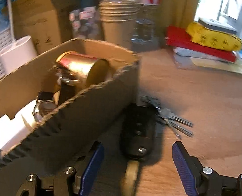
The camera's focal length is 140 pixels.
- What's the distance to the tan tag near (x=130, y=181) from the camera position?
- 11.1 cm
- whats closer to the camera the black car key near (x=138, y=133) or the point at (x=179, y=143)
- the point at (x=179, y=143)
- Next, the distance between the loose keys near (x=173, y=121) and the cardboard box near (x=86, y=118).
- 10.6 cm
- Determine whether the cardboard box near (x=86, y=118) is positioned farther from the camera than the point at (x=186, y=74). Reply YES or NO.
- NO
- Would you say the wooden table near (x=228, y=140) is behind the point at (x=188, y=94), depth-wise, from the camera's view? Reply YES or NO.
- NO
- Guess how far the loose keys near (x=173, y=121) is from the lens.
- 16.1 cm
